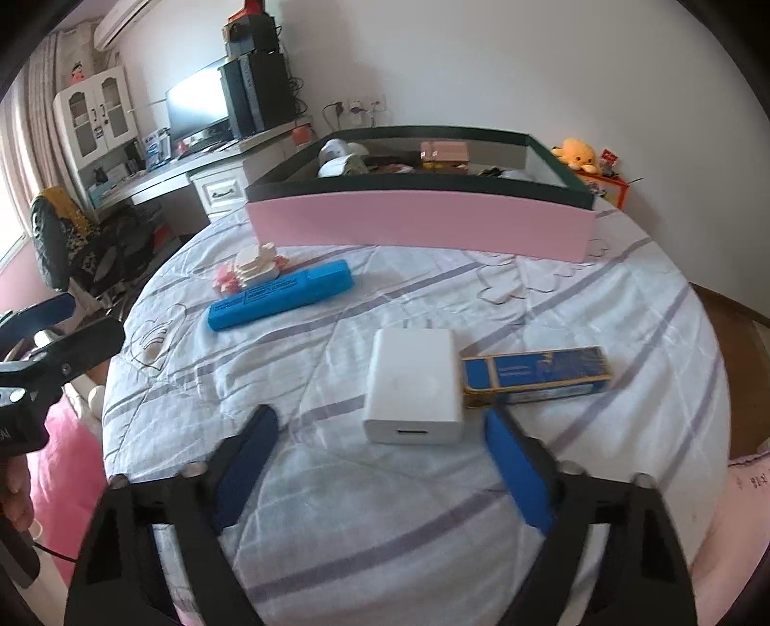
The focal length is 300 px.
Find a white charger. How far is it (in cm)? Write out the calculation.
Position in the image: (413, 387)
Edges: (367, 386), (460, 386)
Apparent span = 460 - 367 = 93 px
Actual span ≈ 3.8 cm
Depth = focal length × actual span / apparent span = 300 × 3.8 / 93 = 12.3 cm
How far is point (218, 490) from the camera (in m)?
0.061
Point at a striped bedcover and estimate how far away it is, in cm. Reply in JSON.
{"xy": [351, 531], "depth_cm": 9.5}
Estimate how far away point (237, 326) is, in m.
0.179
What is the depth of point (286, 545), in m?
0.090
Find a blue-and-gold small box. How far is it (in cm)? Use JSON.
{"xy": [530, 377], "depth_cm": 11.9}
